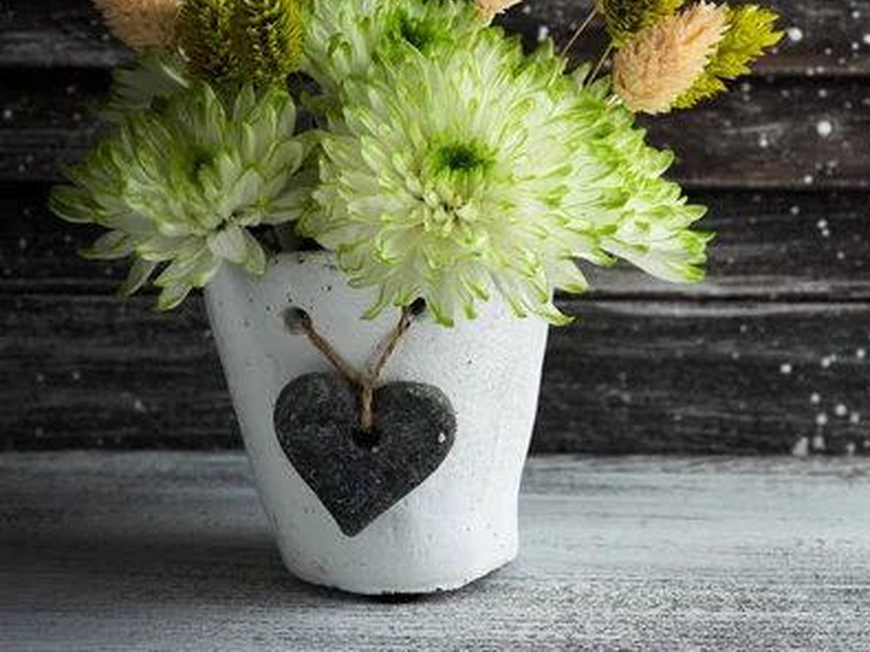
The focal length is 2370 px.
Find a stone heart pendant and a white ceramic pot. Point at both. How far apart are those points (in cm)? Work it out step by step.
Stone heart pendant: pixel (360, 450), depth ≈ 76.1 cm
White ceramic pot: pixel (432, 355), depth ≈ 76.4 cm
Offset in the image plane ≈ 3.8 cm
Depth offset = 76.4 − 76.1 = 0.3 cm
Straight-line distance = √(offset in the image plane² + depth offset²) = √(3.8² + 0.3²) = 3.8 cm
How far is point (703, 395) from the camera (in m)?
0.993
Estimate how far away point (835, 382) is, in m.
0.993
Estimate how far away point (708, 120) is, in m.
0.973
